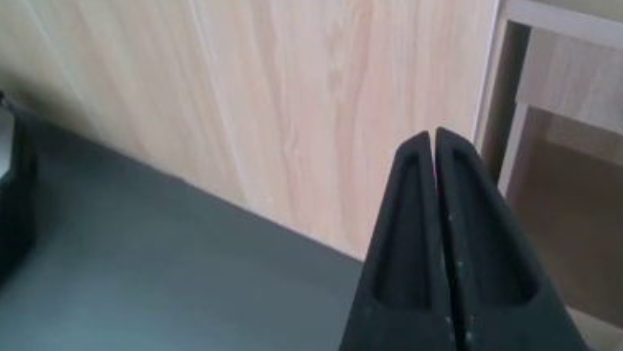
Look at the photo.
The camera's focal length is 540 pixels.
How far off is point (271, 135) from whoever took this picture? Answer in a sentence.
Measured from the camera, point (271, 135) is 34.4 inches away.
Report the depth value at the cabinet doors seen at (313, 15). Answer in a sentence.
The depth of the cabinet doors seen at (313, 15) is 26.1 inches.
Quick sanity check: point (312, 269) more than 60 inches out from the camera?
Nope
